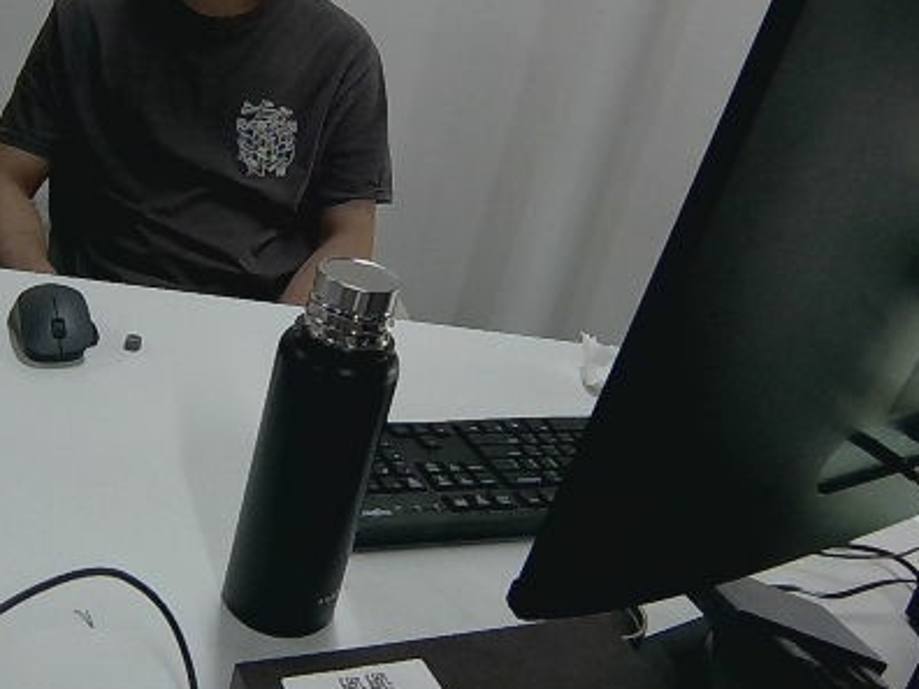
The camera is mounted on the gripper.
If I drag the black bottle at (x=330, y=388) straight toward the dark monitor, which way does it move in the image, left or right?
right

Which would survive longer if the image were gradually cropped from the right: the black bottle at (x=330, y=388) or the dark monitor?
the black bottle

